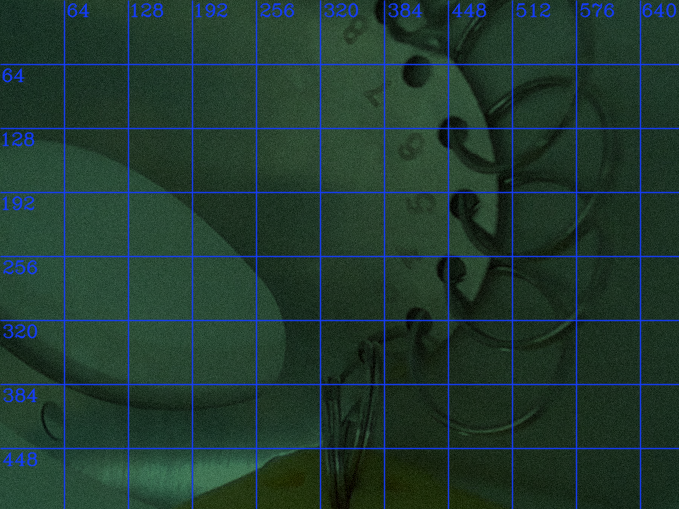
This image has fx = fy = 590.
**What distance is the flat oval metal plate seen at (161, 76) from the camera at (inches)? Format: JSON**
{"answer_in": 4.2}

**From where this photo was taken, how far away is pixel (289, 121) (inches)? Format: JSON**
{"answer_in": 3.7}

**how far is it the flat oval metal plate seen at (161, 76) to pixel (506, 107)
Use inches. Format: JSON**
{"answer_in": 2.5}

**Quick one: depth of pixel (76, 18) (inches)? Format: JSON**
{"answer_in": 4.6}

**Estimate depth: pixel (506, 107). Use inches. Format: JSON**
{"answer_in": 3.0}

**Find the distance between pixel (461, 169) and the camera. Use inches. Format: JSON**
{"answer_in": 3.2}

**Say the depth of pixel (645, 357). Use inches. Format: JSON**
{"answer_in": 2.9}

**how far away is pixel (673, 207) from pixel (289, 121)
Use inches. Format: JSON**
{"answer_in": 2.2}

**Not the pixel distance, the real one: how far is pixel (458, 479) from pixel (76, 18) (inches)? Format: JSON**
{"answer_in": 4.3}

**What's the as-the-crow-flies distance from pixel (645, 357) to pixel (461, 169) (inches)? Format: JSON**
{"answer_in": 1.3}

